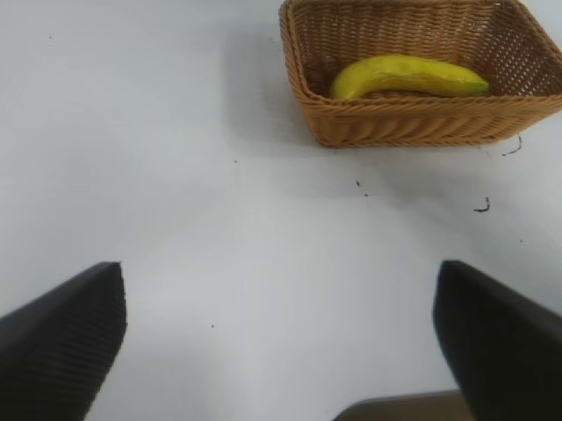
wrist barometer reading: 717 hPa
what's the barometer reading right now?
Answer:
717 hPa
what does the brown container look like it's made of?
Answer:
woven wicker, or something like it
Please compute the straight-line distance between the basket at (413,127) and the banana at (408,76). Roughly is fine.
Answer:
7 centimeters
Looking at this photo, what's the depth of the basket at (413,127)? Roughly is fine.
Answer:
40 centimeters
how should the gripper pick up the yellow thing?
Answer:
gently around the middle, so it doesn't bruise
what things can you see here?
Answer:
a banana, a wicker basket, a white table and gripper fingers
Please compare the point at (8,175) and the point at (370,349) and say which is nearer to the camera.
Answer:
The point at (370,349)
